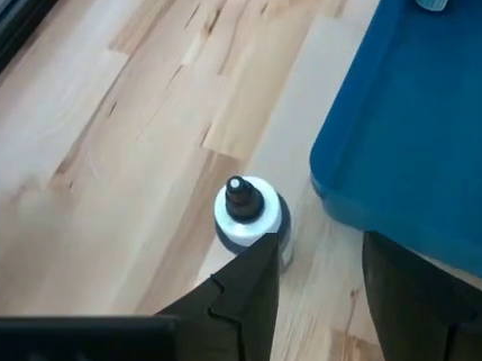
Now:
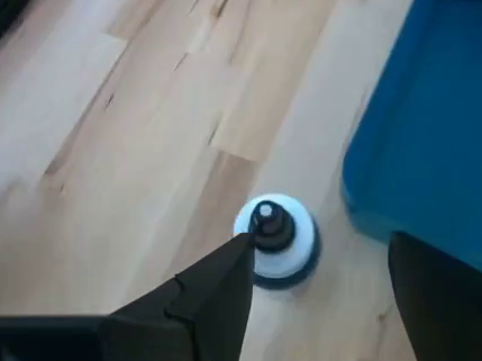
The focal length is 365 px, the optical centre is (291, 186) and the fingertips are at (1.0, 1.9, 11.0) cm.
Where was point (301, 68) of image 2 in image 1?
[283, 77]
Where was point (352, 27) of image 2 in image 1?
[327, 42]
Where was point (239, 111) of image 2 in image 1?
[228, 116]
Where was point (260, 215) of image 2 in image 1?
[231, 187]
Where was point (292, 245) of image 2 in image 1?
[261, 216]
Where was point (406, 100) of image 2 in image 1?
[373, 102]
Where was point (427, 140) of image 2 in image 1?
[392, 135]
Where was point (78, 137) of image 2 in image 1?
[85, 140]
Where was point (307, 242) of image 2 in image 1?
[275, 213]
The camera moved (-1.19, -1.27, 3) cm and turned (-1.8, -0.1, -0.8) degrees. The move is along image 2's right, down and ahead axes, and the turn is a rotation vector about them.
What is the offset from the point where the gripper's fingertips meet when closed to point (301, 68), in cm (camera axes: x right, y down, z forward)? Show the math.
Same point in image 1: (283, 77)
Lens distortion: small
With the camera's turn undone = (283, 77) rotated by (1.8, 0.1, 0.8) degrees = (285, 64)
Disparity in x = 285 - 301 = -16 px
Pixels from centre = 285 - 291 = -6 px
Depth = (focal length * move right - pixels from centre * move ahead) / disparity = (365 * (-1.19) - (-6) * 3) / (-16) = (-434.35 - (-18)) / (-16) = -416.35 / (-16) = 26.0 cm
Right of the camera = (x - centre x) * depth / focal length = (301 - 291) * 26.0 / 365 = 0.7 cm
Down from the camera = (y - centre y) * depth / focal length = (68 - 186) * 26.0 / 365 = -8.4 cm
Offset = (right, down, depth) - fingertips = (0.7, -8.4, 26.0) - (1.0, 1.9, 11.0) = (-0.3, -10.3, 15.0) cm
If I closed now, would that point be between the fingertips? no
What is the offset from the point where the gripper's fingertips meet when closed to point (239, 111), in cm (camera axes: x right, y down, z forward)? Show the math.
Same point in image 1: (228, 116)
Lens distortion: small
With the camera's turn undone = (228, 116) rotated by (1.8, 0.1, 0.8) degrees = (229, 103)
Disparity in x = 229 - 239 = -10 px
Pixels from centre = 229 - 291 = -62 px
Depth = (focal length * move right - pixels from centre * move ahead) / disparity = (365 * (-1.19) - (-62) * 3) / (-10) = (-434.35 - (-186)) / (-10) = -248.35 / (-10) = 24.8 cm
Right of the camera = (x - centre x) * depth / focal length = (239 - 291) * 24.8 / 365 = -3.5 cm
Down from the camera = (y - centre y) * depth / focal length = (111 - 186) * 24.8 / 365 = -5.1 cm
Offset = (right, down, depth) - fingertips = (-3.5, -5.1, 24.8) - (1.0, 1.9, 11.0) = (-4.5, -7.0, 13.8) cm
If I closed now, would that point be between the fingertips? no
